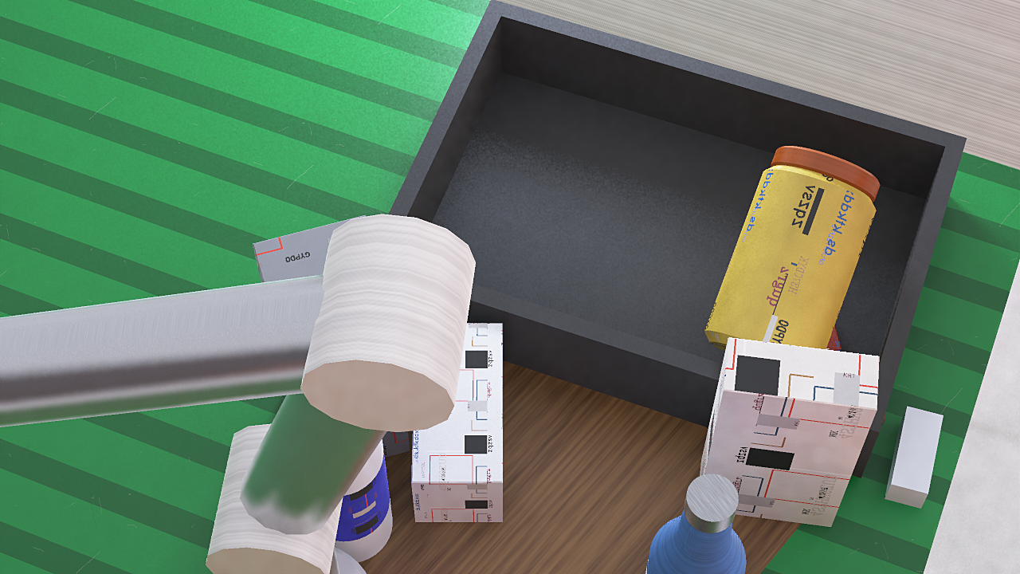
the block near x=914, y=457 to the box near x=790, y=427 dist	0.17 metres
the point at x=595, y=410 z-depth	1.35 metres
distance the point at x=597, y=335 to the jar near x=795, y=251	0.15 metres
shallower of the point at x=327, y=411 and the box near x=790, y=427	the point at x=327, y=411
distance from camera to the jar near x=795, y=251	1.26 metres
